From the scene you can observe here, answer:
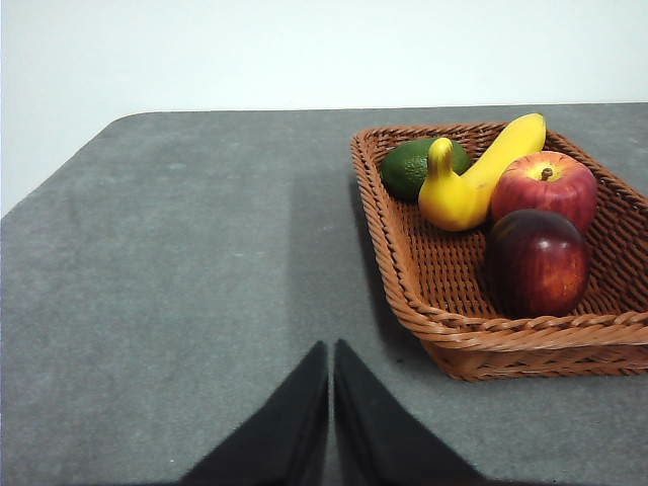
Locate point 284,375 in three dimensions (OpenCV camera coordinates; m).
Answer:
(-0.028, 0.077, 0.268)

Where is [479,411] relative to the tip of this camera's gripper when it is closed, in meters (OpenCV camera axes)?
(0.078, 0.060, 0.124)

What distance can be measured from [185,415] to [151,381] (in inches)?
1.36

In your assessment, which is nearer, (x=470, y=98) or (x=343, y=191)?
(x=343, y=191)

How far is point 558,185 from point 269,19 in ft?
1.575

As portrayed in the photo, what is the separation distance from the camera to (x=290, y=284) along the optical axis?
340 millimetres

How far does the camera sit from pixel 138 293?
1.091 feet

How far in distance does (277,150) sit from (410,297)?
1.257 ft

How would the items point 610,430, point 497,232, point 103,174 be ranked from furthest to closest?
point 103,174 > point 497,232 > point 610,430

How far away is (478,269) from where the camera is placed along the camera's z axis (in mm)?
338

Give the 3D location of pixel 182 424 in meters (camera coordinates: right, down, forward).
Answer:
(-0.077, 0.094, 0.241)

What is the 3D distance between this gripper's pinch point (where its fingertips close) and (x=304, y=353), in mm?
164

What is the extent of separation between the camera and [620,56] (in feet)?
2.255

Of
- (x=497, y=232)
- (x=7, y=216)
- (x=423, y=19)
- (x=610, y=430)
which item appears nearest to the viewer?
(x=610, y=430)

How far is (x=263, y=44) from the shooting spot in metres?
0.649

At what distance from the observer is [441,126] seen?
44.7cm

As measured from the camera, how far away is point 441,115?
67.7 centimetres

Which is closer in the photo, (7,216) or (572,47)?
(7,216)

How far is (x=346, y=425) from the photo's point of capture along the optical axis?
0.097 meters

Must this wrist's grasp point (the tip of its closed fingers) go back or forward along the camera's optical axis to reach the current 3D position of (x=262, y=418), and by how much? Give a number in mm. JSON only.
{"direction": "back", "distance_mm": 40}

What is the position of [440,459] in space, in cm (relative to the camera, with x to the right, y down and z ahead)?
(1.7, 3.3, 7.1)

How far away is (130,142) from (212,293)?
13.95 inches

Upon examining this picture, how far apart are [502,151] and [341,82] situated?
1.195 feet

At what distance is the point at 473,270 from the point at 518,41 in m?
0.485

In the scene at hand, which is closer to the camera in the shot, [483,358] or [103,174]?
[483,358]

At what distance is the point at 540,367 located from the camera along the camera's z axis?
0.248 meters

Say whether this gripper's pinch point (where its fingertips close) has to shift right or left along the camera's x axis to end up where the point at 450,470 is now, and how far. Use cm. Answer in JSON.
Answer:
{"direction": "right", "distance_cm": 1.7}
